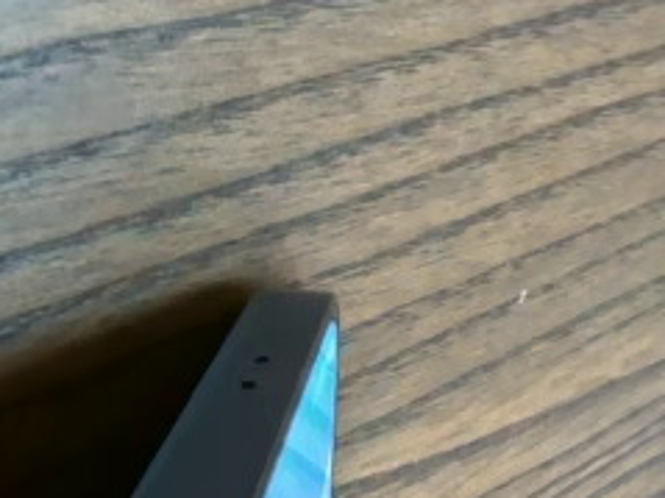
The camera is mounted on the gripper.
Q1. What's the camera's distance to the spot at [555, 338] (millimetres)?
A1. Around 132 mm.

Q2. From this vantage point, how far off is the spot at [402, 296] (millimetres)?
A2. Around 107 mm.

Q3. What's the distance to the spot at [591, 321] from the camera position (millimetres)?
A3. Around 137 mm.

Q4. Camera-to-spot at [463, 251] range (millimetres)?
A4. Around 112 mm.

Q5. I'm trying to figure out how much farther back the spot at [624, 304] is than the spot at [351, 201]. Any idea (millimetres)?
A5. Around 46 mm.

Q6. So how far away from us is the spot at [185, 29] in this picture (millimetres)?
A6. Around 79 mm.

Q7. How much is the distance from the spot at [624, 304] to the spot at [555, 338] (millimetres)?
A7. Around 18 mm.

